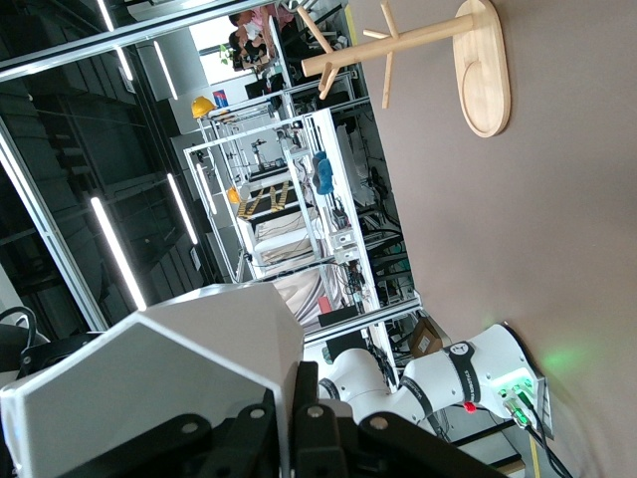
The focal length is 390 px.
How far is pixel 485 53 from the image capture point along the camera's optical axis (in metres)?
0.614

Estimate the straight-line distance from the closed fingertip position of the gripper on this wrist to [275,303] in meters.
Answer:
0.034

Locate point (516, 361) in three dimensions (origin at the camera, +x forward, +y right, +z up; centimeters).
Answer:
(80.5, 41.1, -25.6)

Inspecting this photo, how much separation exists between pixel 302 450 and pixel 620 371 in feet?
2.114

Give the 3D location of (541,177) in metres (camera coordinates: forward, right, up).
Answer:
(0.589, 0.340, 0.097)

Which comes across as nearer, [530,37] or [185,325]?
[185,325]

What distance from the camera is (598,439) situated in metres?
0.653

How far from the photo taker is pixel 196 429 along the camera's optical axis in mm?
108

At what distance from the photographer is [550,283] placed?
0.650m

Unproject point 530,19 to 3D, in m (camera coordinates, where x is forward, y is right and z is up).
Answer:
(0.513, 0.281, 0.297)

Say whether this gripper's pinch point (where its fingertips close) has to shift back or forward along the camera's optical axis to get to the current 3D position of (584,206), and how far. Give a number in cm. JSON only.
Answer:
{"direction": "forward", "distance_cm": 35.6}

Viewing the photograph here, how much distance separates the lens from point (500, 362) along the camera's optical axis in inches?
31.96

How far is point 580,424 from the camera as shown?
2.274 ft

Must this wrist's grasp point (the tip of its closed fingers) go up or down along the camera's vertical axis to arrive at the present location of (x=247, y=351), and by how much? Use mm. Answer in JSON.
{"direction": "up", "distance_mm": 21}

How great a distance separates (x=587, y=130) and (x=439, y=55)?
0.404 meters

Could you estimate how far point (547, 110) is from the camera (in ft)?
1.744

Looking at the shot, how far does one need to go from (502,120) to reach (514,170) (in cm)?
8.9

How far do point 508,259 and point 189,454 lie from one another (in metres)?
0.782

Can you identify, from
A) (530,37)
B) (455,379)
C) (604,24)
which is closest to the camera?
(604,24)

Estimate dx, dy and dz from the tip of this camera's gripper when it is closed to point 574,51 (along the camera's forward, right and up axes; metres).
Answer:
(0.295, 0.316, 0.287)

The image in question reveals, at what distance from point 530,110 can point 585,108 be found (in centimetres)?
10.4

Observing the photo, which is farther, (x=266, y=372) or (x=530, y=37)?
(x=530, y=37)

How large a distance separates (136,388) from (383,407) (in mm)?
760

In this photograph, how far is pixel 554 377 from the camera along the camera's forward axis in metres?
0.728

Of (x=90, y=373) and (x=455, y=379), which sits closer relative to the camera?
(x=90, y=373)

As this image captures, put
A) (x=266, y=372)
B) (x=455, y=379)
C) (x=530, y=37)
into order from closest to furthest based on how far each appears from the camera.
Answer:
(x=266, y=372), (x=530, y=37), (x=455, y=379)

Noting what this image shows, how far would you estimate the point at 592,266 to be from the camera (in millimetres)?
538
